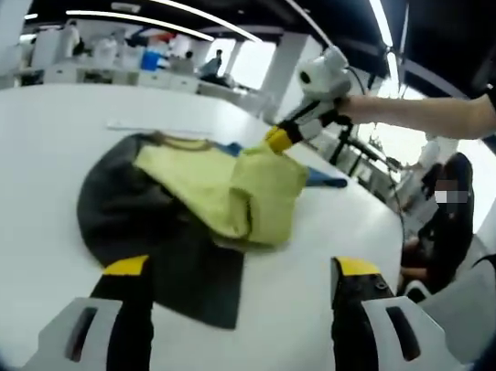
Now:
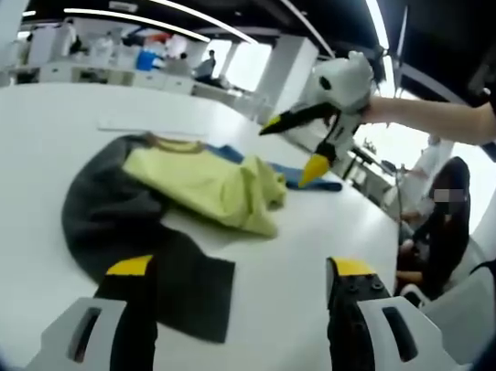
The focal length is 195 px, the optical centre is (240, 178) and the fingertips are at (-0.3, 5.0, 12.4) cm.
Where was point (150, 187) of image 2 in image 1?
[160, 183]
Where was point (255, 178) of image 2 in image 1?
[262, 174]
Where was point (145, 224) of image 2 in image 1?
[158, 216]
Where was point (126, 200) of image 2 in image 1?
[139, 194]
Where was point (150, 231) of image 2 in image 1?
[162, 223]
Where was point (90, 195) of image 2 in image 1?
[103, 189]
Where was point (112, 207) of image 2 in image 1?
[125, 201]
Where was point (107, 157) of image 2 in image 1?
[118, 154]
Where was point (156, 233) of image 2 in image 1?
[167, 225]
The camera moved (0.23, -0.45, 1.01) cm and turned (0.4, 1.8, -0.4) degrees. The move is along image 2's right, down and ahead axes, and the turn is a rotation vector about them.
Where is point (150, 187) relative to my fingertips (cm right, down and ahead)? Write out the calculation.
In image 1: (160, 183)
Lens distortion: small
Corrected for the turn = (160, 183) rotated by (-0.4, -1.8, 0.4) degrees = (153, 184)
Shift in x = 153 - 150 = 3 px, too small to triangulate
Depth by eye: about 21.2 cm
Right of the camera: about -10.5 cm
Down from the camera: about 1.0 cm
Offset = (right, down, depth) - fingertips = (-10.5, 1.0, 21.2) - (-0.3, 5.0, 12.4) = (-10.2, -4.0, 8.8) cm
Would the fingertips close on that exact spot? no
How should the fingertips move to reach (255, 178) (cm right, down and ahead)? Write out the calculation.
In image 1: (262, 174)
Lens distortion: small
Corrected for the turn = (262, 174) rotated by (-0.4, -1.8, 0.4) degrees = (256, 176)
Shift in y = 176 - 178 = -2 px, too small to triangulate
Depth by eye: about 25.4 cm
Right of the camera = (x - centre x) * depth / focal length = (255 - 240) * 25.4 / 195 = 2.0 cm
Down from the camera = (y - centre y) * depth / focal length = (178 - 178) * 25.4 / 195 = 0.0 cm
Offset = (right, down, depth) - fingertips = (2.0, 0.0, 25.4) - (-0.3, 5.0, 12.4) = (2.3, -5.0, 13.0) cm
Would the fingertips close on that exact spot? no
